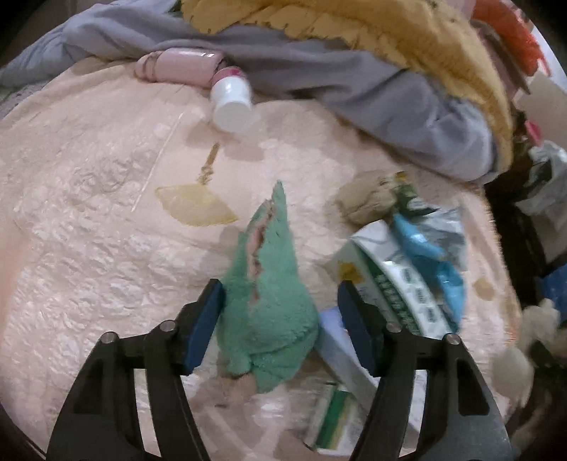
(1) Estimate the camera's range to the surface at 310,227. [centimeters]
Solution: 19.3
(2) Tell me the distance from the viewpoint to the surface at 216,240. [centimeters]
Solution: 16.4
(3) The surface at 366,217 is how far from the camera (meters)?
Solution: 0.188
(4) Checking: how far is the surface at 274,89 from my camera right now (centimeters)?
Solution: 26.9
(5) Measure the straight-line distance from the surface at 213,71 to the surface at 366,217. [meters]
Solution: 0.270
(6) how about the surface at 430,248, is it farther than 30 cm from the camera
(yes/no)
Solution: no
